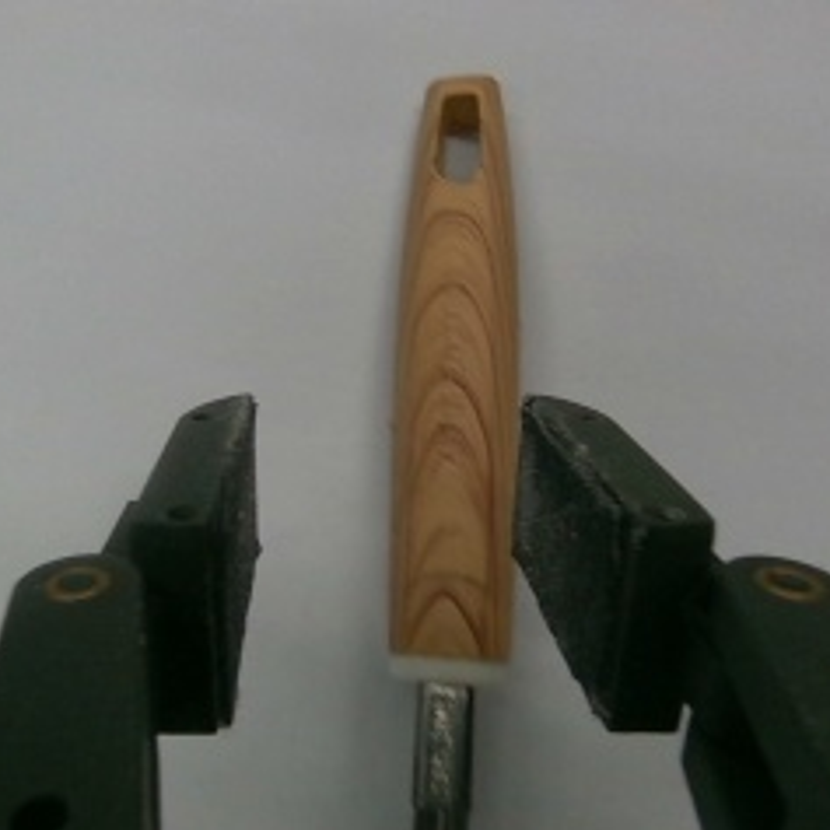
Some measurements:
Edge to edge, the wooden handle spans two centimetres.
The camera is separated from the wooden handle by fourteen centimetres.
